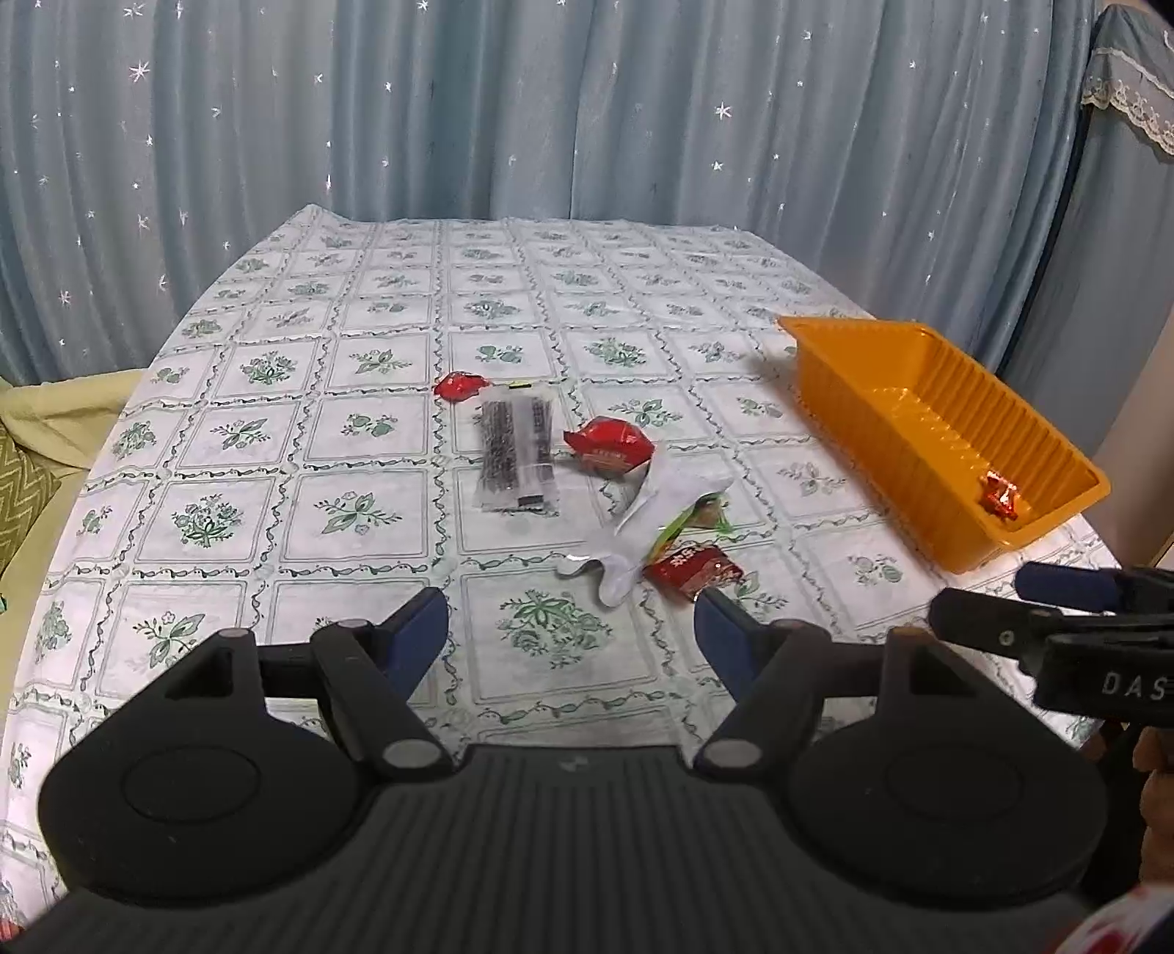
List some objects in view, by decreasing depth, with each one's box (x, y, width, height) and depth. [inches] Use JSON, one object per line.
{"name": "blue curtain", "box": [0, 0, 1093, 382], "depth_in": 32.4}
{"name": "orange plastic basket", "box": [779, 318, 330, 255], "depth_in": 17.4}
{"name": "red wrapped candy", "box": [434, 371, 57, 33], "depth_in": 15.5}
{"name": "red wrapped candy", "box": [982, 470, 36, 50], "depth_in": 13.3}
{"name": "red wrapped candy", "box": [564, 417, 91, 56], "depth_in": 12.5}
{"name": "clear plastic packet", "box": [478, 384, 80, 127], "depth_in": 12.3}
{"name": "white plastic wrapper", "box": [555, 450, 179, 157], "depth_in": 11.7}
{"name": "red wrapped candy", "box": [644, 543, 99, 57], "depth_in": 11.0}

